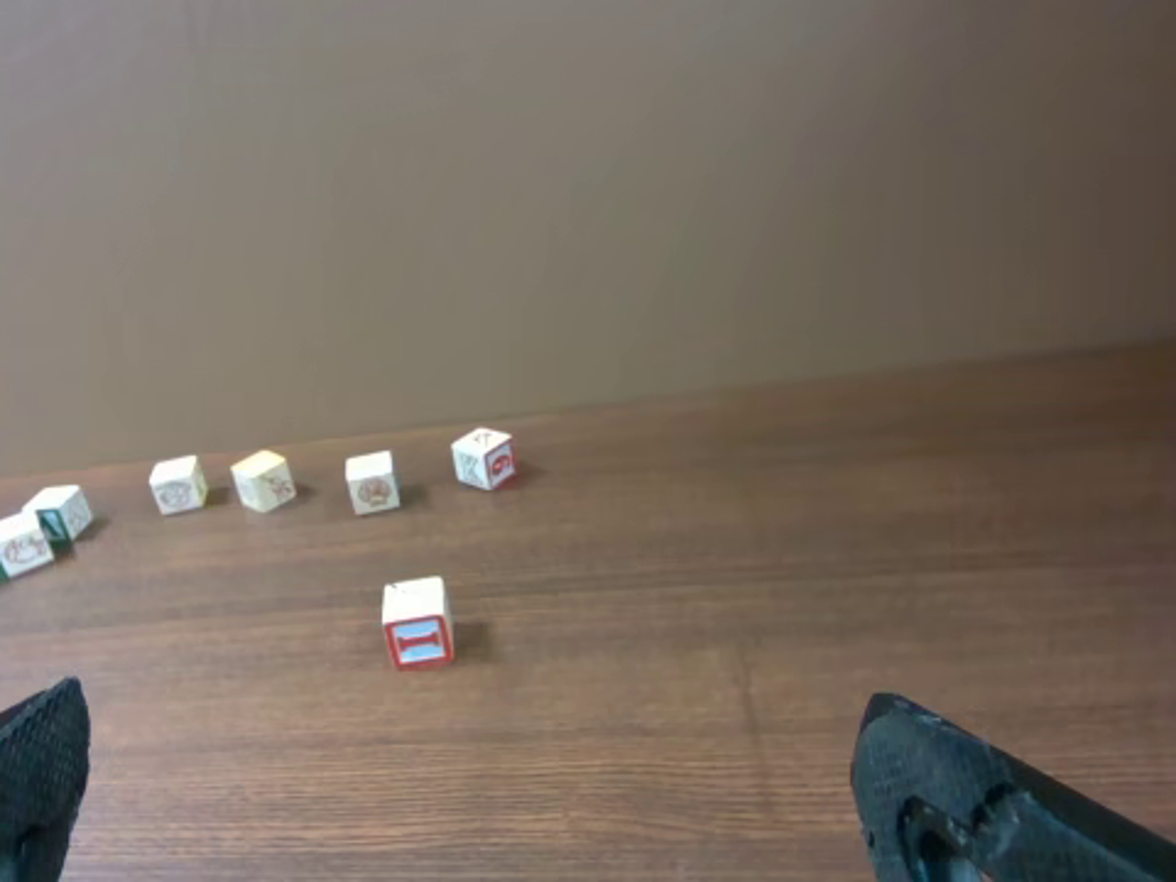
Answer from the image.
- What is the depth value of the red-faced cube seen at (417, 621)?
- 371 mm
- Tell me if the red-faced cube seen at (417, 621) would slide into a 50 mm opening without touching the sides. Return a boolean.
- true
